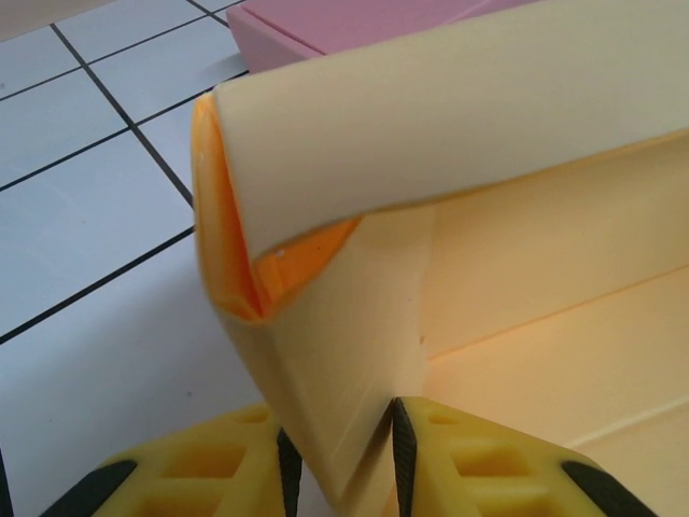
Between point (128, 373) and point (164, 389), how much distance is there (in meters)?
0.02

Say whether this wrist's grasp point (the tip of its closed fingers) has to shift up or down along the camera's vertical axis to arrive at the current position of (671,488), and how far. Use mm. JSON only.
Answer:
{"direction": "down", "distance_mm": 25}

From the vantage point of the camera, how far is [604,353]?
0.13 m

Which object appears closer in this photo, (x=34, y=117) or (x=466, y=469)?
(x=466, y=469)

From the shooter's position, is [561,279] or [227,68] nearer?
[561,279]

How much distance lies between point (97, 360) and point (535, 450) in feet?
0.48

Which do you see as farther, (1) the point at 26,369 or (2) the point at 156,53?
(2) the point at 156,53

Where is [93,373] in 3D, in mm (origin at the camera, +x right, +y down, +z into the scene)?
(-89, 40, 150)

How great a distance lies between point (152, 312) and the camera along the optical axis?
0.16 m

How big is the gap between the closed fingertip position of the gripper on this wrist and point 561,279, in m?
0.08

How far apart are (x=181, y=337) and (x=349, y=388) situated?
0.10 m

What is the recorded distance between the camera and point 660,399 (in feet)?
0.40

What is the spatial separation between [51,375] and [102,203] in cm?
8.8

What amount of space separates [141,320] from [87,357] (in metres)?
0.02

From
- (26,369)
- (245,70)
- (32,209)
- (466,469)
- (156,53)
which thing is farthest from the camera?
(156,53)

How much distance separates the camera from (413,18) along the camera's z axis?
19.5 centimetres

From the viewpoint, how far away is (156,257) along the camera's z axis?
18.0 cm

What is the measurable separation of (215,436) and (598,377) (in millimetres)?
115

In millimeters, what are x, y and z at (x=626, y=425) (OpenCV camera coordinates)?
(81, 47, 120)

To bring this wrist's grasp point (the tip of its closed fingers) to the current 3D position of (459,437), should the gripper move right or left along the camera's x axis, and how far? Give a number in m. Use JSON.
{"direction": "right", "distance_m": 0.018}

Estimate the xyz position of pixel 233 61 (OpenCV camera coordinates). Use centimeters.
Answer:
(-7.1, -13.0, 27.6)

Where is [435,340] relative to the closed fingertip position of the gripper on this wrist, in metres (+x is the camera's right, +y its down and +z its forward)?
(0.027, -0.010, 0.037)

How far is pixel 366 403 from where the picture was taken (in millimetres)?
83

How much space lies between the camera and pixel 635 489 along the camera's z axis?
0.362 ft

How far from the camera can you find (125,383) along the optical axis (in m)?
0.15

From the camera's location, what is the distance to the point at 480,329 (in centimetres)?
13.4

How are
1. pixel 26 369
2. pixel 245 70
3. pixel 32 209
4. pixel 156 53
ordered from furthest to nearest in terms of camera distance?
pixel 156 53 > pixel 245 70 > pixel 32 209 > pixel 26 369
